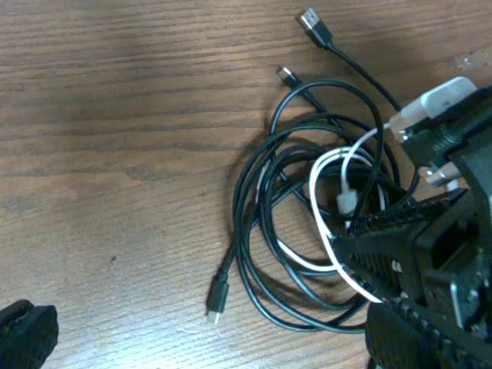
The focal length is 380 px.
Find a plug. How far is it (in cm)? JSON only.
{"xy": [318, 32], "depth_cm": 30.3}
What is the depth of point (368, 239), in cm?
21.5
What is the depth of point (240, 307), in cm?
25.9
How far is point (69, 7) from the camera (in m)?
0.266
